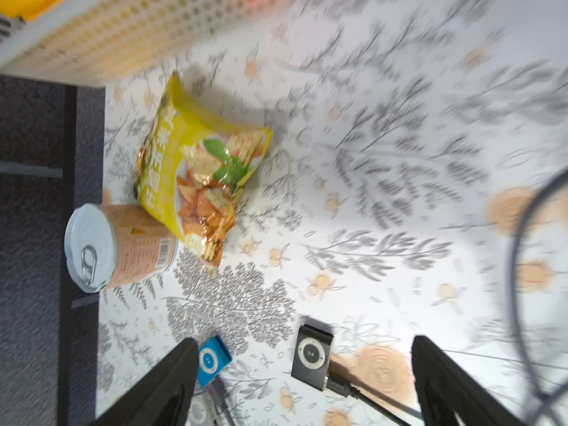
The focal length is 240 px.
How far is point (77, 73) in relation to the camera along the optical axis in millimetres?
257

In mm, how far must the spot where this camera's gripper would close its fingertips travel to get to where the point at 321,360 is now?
115

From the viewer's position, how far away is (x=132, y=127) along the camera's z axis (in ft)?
0.975

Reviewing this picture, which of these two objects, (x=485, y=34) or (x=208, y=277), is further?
(x=208, y=277)

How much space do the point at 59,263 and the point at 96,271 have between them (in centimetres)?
17.2

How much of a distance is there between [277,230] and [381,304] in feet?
0.335

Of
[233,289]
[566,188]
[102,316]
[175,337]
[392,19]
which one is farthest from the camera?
[102,316]

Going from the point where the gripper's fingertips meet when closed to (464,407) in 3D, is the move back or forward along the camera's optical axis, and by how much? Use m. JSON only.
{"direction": "back", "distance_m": 0.038}

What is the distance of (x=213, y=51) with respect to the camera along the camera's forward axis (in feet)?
0.799

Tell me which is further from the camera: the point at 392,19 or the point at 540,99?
the point at 392,19

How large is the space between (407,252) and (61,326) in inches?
17.33

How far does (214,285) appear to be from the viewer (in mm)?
248

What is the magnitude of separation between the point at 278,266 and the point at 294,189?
67 millimetres

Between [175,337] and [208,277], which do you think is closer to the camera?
[208,277]

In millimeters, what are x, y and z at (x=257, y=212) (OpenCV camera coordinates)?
(-23, 0, 224)

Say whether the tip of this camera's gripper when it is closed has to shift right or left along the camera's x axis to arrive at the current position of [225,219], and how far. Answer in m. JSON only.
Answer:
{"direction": "left", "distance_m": 0.056}

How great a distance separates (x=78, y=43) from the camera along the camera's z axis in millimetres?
205

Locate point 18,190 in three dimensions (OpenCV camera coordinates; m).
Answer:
(-0.308, -0.025, 0.304)

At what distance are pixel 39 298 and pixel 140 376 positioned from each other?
16.0 cm

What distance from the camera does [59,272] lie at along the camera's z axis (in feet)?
1.116

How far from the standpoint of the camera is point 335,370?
0.194m

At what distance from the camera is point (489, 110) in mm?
146

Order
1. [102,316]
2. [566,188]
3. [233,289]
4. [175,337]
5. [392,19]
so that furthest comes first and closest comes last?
[102,316], [175,337], [233,289], [392,19], [566,188]

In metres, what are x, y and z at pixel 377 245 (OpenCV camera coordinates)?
(0.072, 0.023, 0.178)

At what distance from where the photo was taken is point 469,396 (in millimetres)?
58

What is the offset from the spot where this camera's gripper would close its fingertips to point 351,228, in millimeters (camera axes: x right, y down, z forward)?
(47, -38, 91)

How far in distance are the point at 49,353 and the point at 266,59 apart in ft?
1.414
